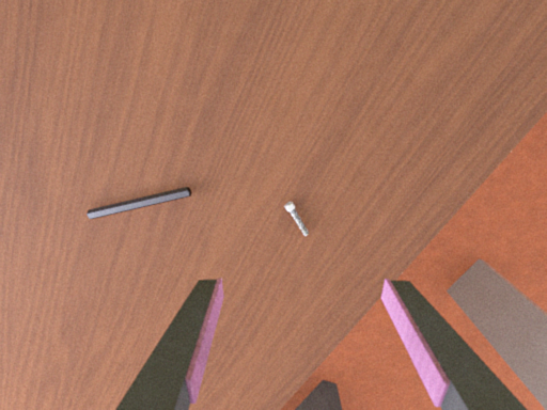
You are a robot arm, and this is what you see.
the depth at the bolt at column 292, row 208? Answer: It's about 17.8 cm away.
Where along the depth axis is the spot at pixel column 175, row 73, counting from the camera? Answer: 14.8 cm, roughly.
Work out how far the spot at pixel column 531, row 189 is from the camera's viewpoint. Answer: About 120.2 cm from the camera.
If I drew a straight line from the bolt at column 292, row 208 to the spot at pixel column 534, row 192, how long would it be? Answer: Around 157.3 cm, point to point.
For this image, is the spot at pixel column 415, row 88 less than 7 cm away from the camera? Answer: no
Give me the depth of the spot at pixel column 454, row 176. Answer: Close to 17.6 cm.
